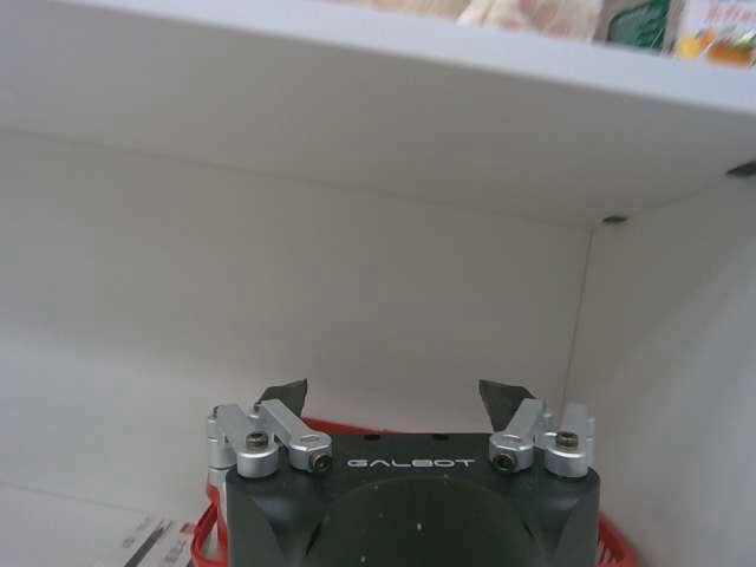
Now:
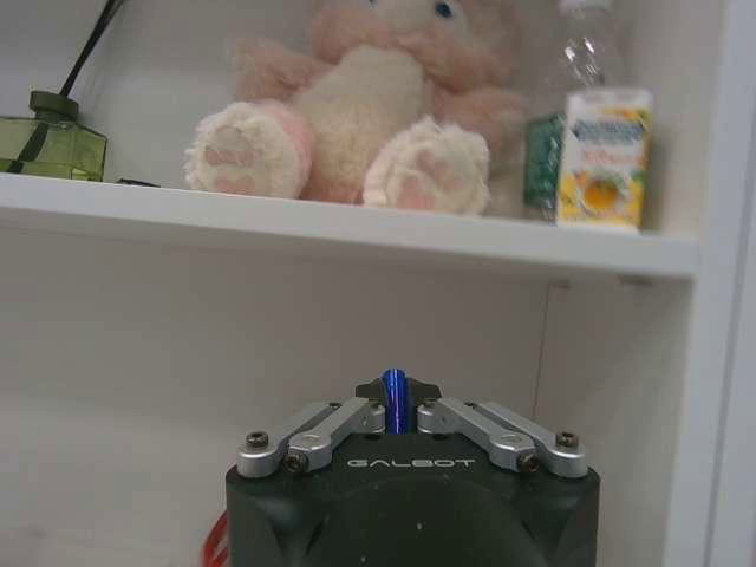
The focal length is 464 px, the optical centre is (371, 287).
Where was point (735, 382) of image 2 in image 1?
out of view
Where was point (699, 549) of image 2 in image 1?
out of view
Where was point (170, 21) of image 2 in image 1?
out of view
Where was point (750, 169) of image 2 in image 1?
out of view
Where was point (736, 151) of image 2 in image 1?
out of view
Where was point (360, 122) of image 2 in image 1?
hidden
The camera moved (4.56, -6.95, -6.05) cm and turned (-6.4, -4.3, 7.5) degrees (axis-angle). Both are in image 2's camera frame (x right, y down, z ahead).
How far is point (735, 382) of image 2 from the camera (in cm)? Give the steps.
Same point in image 1: out of view, so can't triangulate
Depth by eye ≈ 20.2 cm
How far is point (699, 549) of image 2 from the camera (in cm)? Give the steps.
Same point in image 1: out of view, so can't triangulate
Depth by eye ≈ 20.8 cm
